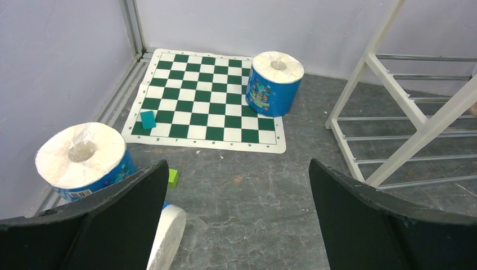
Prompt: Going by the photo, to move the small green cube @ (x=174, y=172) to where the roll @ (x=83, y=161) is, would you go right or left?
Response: Left.

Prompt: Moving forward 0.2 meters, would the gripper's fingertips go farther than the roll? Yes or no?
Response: Yes.

